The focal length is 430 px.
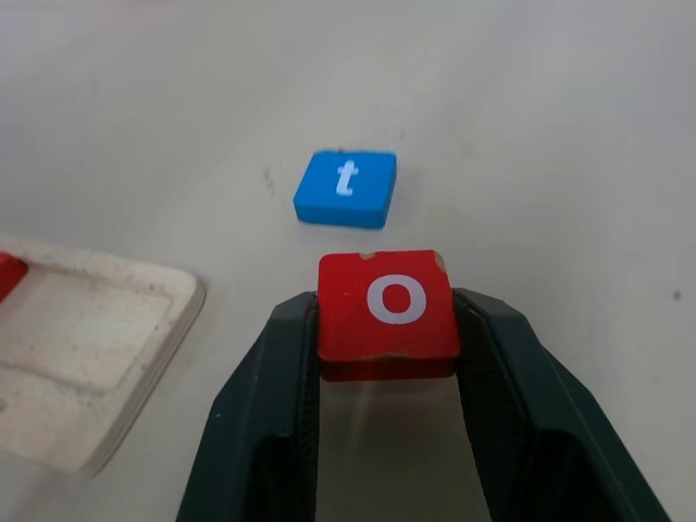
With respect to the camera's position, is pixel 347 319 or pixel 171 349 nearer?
pixel 347 319

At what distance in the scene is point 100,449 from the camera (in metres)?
0.10

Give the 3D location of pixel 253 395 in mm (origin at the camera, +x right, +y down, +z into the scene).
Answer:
(-13, 20, 63)

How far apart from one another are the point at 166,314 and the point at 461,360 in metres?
0.08

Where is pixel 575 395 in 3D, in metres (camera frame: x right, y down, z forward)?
(0.035, 0.020, 0.063)

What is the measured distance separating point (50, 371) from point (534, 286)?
13.5 centimetres

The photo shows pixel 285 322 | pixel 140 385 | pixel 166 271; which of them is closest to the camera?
pixel 285 322

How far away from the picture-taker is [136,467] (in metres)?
0.10

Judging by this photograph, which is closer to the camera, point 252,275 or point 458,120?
point 252,275

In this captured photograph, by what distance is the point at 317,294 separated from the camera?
9.8 cm

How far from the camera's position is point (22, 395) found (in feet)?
0.36

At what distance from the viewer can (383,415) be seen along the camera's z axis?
99 millimetres

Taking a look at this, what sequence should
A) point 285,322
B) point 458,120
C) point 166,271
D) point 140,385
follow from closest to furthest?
point 285,322 < point 140,385 < point 166,271 < point 458,120

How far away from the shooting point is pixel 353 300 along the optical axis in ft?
0.31

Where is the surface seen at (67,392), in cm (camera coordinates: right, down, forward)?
(-7.2, 3.4, 11.0)

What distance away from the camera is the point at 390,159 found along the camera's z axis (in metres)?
0.15

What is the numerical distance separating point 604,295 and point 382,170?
0.248 feet

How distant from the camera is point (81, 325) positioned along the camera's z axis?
0.13 metres

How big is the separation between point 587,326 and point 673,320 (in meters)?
0.02

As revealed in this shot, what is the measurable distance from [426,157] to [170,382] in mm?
113

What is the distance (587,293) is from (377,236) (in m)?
0.06

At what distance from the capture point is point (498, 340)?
0.235 ft

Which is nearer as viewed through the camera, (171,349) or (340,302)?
(340,302)
